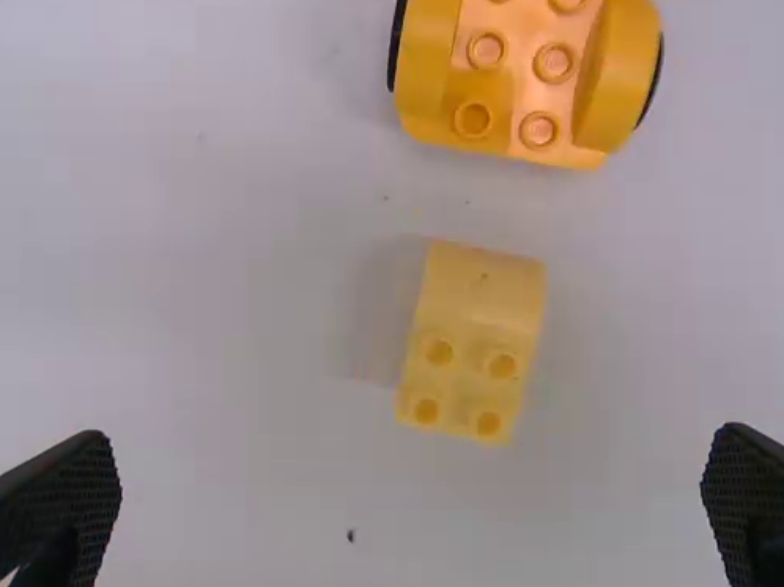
Operator: Measured only along the gripper's pointing direction, how far away from the fingertips is the yellow block?
Robot: 0.055 metres.
Operator: Tell me the sideways offset of the yellow block relative to the end effector.
Robot: Right by 0.015 metres.
